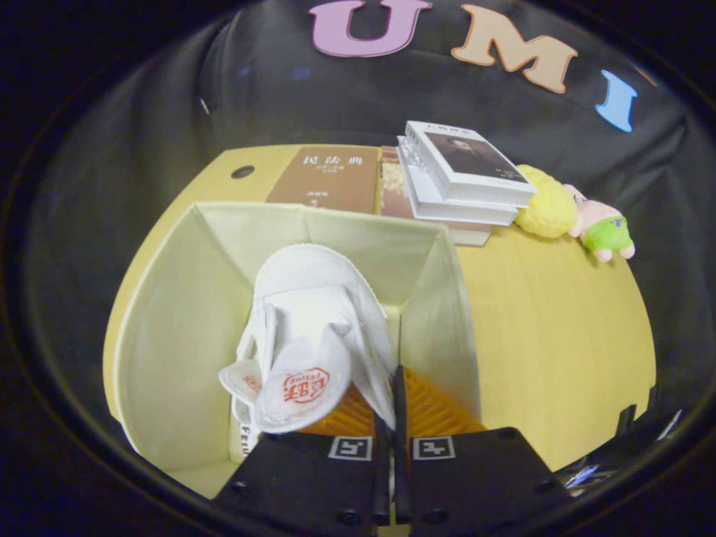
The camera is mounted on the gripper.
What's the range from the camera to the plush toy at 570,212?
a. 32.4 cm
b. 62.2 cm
a
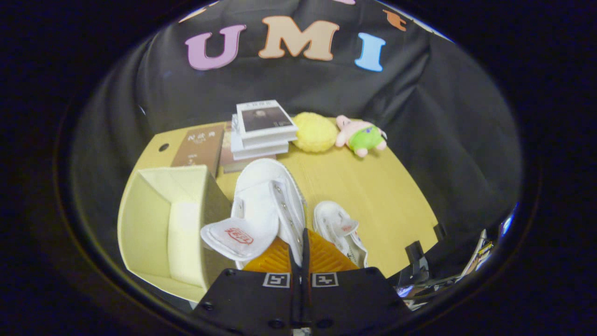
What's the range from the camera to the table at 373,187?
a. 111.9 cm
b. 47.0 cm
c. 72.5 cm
b
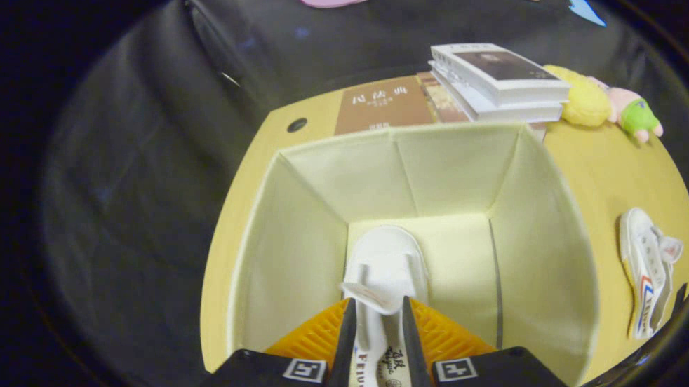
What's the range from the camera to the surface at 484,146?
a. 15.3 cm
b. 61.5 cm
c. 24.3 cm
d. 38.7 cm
a
